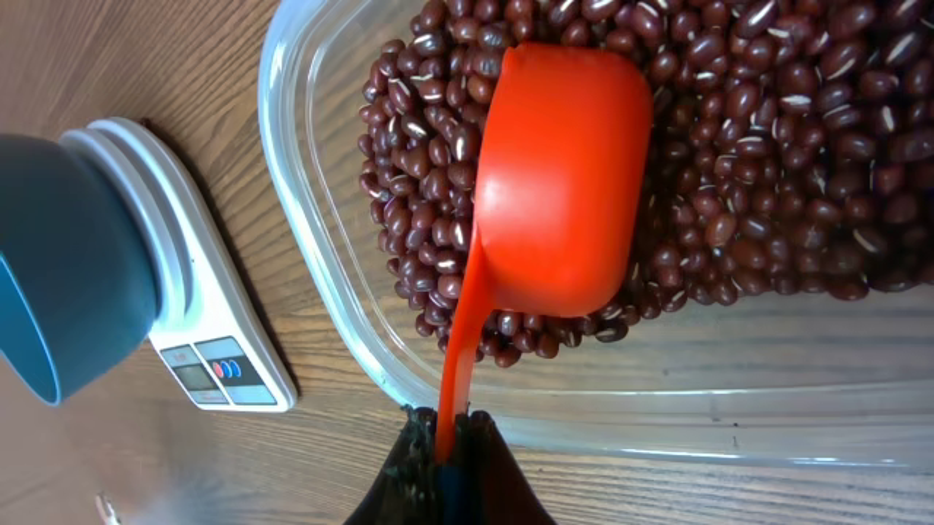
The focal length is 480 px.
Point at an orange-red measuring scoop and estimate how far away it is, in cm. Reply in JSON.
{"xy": [569, 121], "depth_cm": 9.1}
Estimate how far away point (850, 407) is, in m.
0.137
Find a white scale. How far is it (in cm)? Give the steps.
Position in the image: (209, 337)
Edge pixels: (104, 120), (245, 410)
Size in pixels = sqrt((245 - 104)^2 + (410 - 120)^2) = 322 px
Real size ≈ 21.2 cm
Distance = focal length * real size / size in pixels = 480 * 21.2 / 322 = 31.6 cm
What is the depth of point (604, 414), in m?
0.186
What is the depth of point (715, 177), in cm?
10.5
